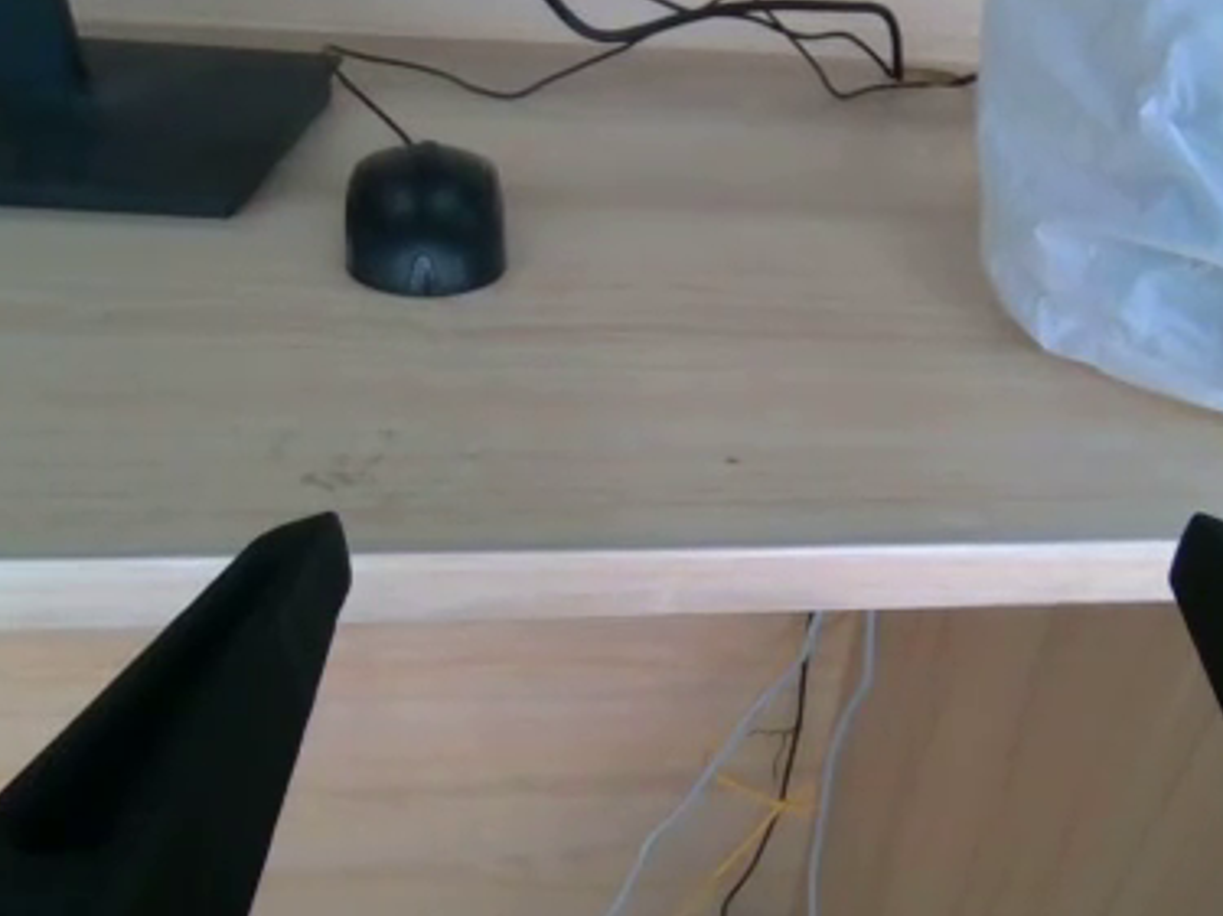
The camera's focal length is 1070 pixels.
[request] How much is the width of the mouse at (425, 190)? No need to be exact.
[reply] 5 cm
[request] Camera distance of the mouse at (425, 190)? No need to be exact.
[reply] 33 cm
